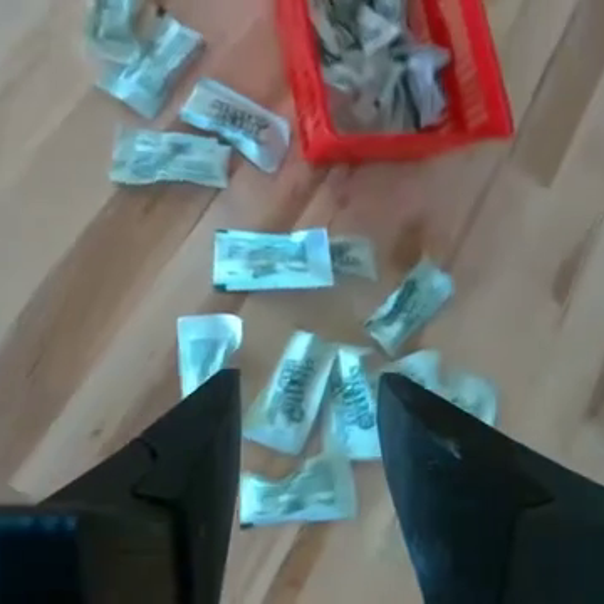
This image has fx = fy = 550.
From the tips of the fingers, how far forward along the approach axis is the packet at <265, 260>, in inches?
about 7.1 in

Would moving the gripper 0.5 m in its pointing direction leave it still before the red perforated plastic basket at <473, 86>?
nope

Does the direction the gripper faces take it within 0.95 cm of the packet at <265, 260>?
nope

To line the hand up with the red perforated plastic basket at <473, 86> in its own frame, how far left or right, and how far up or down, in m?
right 0.107 m / up 0.068 m

